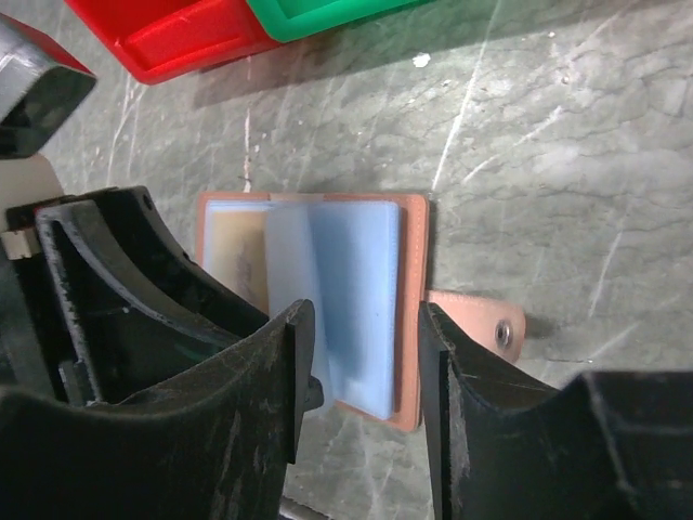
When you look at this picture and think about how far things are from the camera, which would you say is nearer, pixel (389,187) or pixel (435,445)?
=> pixel (435,445)
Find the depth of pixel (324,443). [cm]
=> 24.5 cm
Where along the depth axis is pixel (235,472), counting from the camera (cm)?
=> 7.5 cm
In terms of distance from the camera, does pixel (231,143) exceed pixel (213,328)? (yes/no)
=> yes
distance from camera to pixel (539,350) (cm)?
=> 17.2 cm
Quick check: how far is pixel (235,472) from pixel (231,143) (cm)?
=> 24.3 cm
